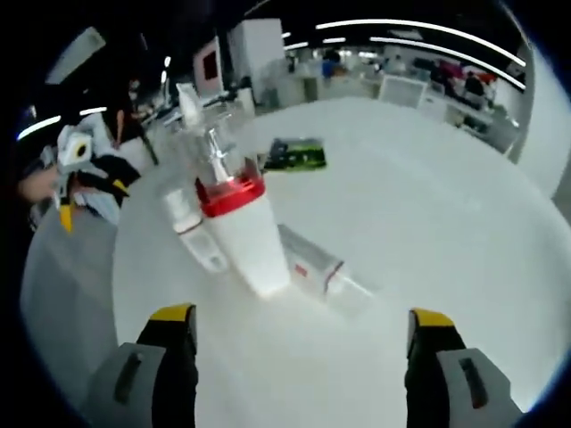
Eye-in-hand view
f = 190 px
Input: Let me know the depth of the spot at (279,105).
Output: ~3312 mm
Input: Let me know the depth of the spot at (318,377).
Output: ~121 mm
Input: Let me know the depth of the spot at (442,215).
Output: ~224 mm
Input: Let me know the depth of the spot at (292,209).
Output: ~260 mm
